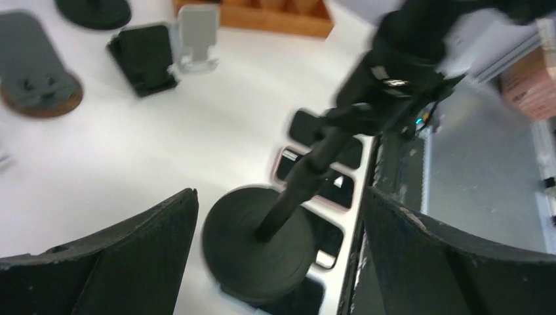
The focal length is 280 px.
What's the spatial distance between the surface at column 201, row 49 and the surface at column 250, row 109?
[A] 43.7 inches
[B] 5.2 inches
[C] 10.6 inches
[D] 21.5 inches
[B]
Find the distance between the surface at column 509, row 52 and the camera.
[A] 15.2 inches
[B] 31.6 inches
[B]
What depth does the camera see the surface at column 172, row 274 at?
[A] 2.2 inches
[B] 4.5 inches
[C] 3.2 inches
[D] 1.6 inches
[B]
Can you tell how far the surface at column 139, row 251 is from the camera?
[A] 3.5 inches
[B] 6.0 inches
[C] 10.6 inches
[A]
